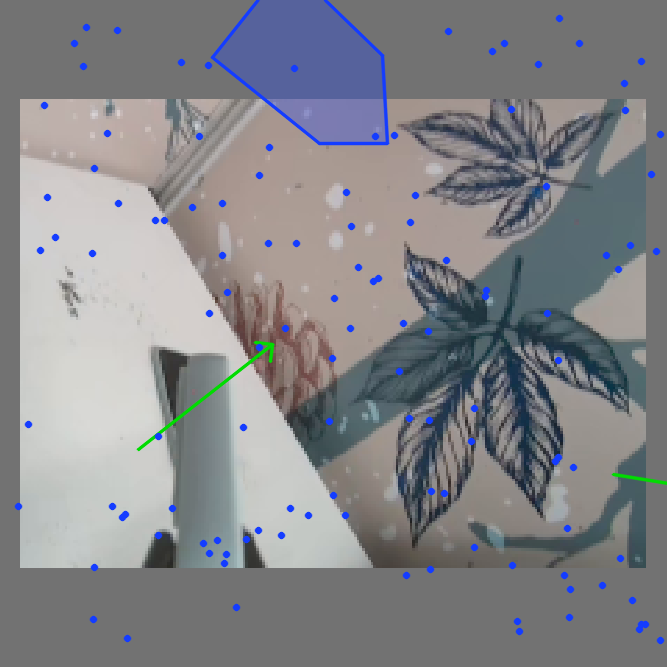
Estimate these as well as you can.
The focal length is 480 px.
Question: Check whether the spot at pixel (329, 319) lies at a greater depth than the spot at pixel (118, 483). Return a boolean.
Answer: True

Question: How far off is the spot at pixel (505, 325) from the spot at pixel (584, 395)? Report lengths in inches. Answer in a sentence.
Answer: My estimate is 4.1 in.

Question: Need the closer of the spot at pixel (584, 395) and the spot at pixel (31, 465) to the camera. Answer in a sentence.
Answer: That would be the spot at pixel (31, 465).

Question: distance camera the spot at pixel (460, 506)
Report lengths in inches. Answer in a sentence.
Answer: The spot at pixel (460, 506) sits about 28.2 in away.

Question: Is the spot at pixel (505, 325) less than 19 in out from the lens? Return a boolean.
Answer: False

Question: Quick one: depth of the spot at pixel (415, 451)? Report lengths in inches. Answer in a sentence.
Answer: I'd estimate 28.7 in.

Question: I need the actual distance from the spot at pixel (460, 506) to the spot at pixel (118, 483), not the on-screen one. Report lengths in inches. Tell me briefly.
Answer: Best guess: 18.2 in.

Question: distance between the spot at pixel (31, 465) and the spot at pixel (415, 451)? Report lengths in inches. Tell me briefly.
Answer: Straight line: 20.1 in.

